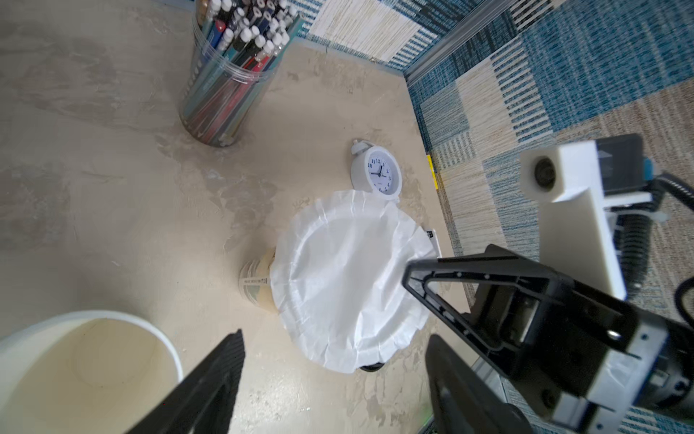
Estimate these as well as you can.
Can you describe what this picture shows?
A black robot gripper reaches over a mottled beige tabletop that holds a clear cup full of pens, a small white clock, a white container and something topped with crinkled white paper, with a patterned blue and beige rug below.
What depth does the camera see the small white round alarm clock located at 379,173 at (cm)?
49.1 cm
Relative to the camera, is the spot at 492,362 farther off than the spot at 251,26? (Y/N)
N
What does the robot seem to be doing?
It seems to be handling the crinkled white cover, either putting it on or taking it off.
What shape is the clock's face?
The clock's face is round.
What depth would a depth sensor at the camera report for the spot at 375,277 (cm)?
16.5 cm
